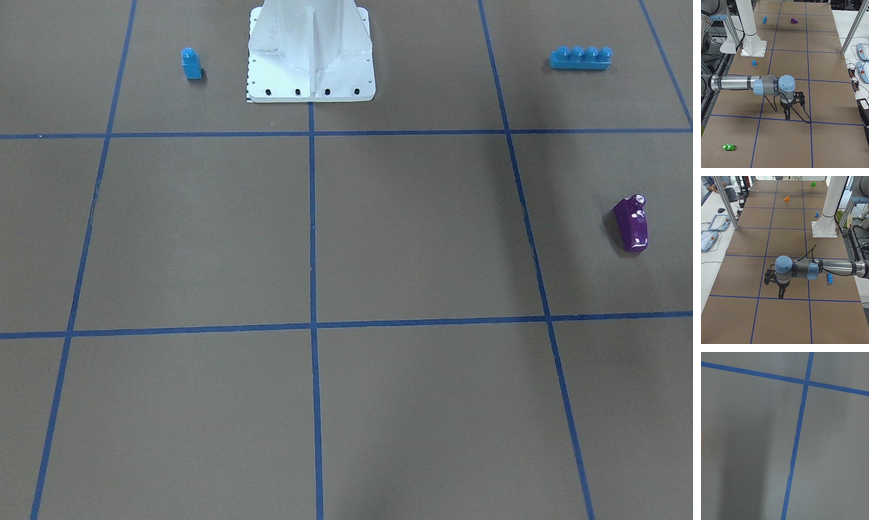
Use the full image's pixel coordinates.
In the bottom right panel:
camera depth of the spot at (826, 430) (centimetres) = 34.3
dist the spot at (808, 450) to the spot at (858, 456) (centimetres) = 11.0
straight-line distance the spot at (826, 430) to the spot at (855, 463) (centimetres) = 9.6
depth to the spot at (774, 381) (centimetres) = 34.3
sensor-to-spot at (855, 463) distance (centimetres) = 34.3
